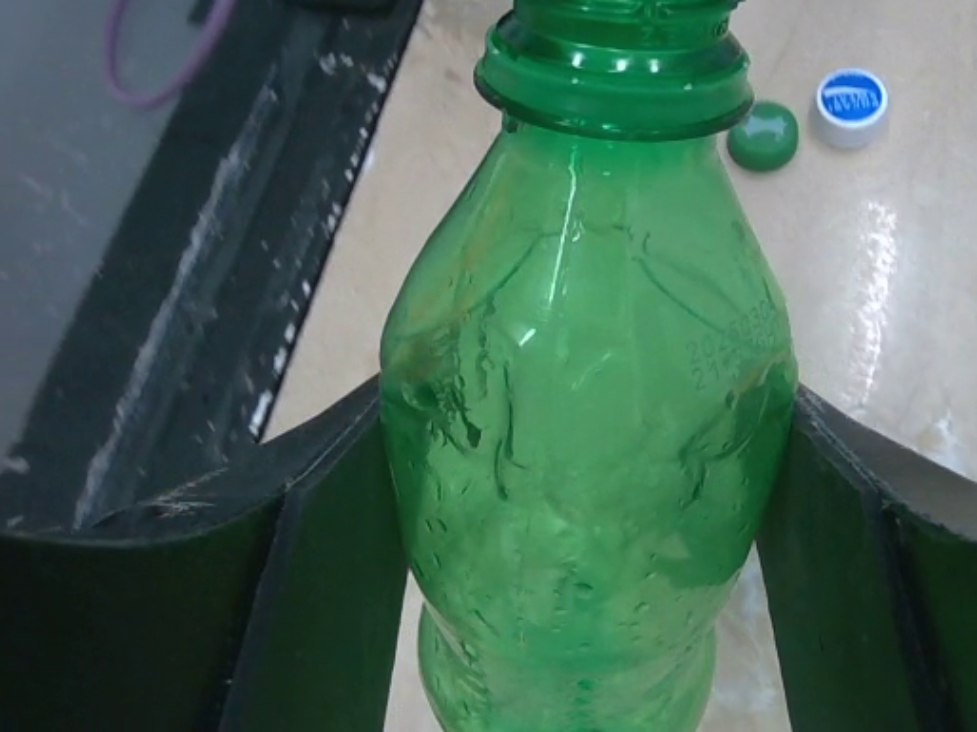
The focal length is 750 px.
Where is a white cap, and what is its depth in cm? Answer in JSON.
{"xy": [850, 99], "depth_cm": 31.1}
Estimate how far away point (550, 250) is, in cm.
8.7
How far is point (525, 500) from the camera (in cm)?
9.4
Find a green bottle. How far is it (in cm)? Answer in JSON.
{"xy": [588, 362], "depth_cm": 8.9}
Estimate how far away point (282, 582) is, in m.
0.08
